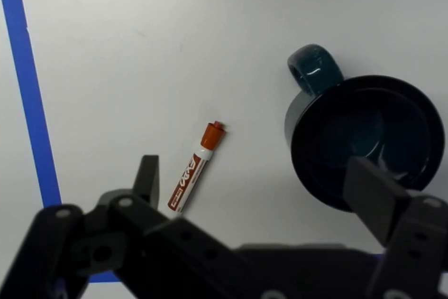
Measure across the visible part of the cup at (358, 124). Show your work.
Real span ≈ 10.1 cm
Edges: (325, 204), (379, 75)
Span in pixels = √((379 − 325)² + (204 − 75)²) = 140 px
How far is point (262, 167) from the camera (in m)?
0.359
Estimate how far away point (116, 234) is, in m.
0.112
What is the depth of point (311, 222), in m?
0.362
